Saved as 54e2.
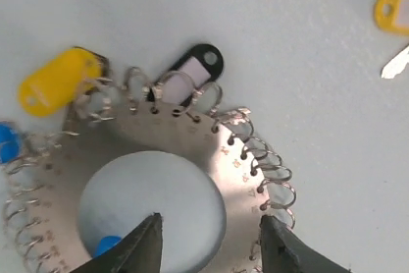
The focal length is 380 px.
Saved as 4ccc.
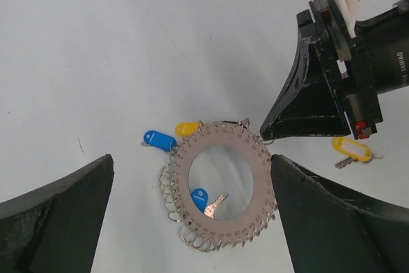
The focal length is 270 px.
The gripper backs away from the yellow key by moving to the left.
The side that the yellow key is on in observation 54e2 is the left.
